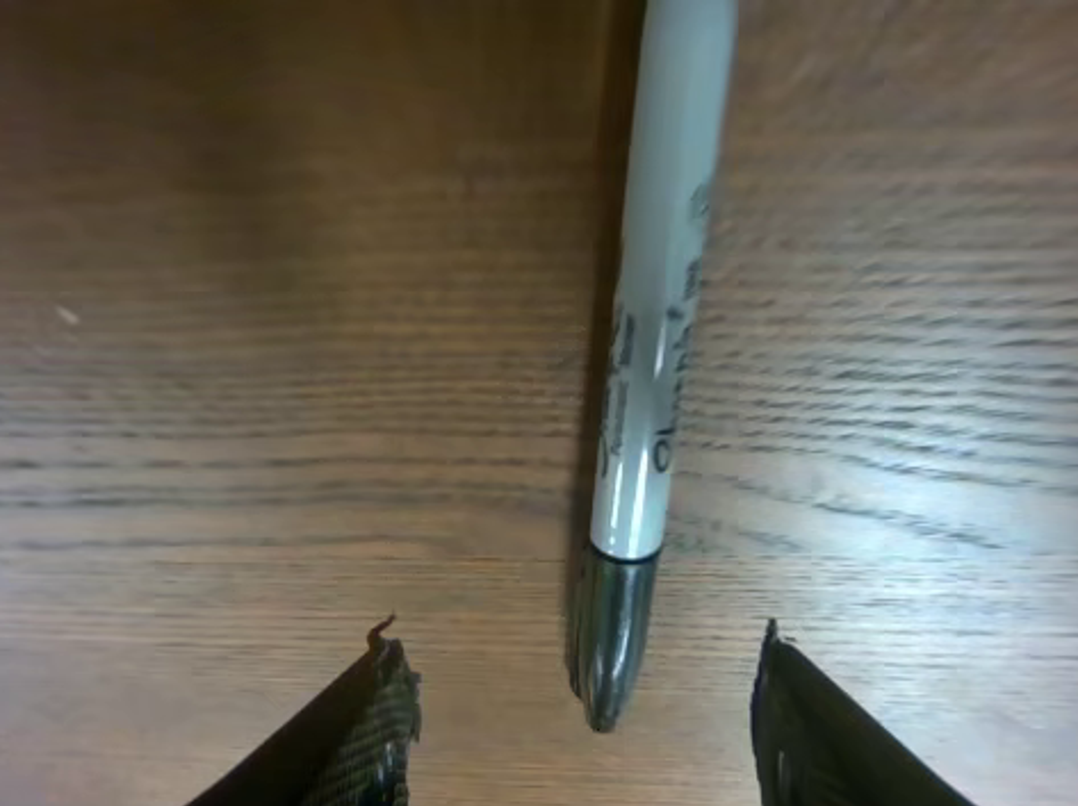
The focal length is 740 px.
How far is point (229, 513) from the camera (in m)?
0.14
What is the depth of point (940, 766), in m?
0.16
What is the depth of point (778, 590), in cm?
14.1
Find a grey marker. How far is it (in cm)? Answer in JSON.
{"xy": [687, 58], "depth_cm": 9.1}
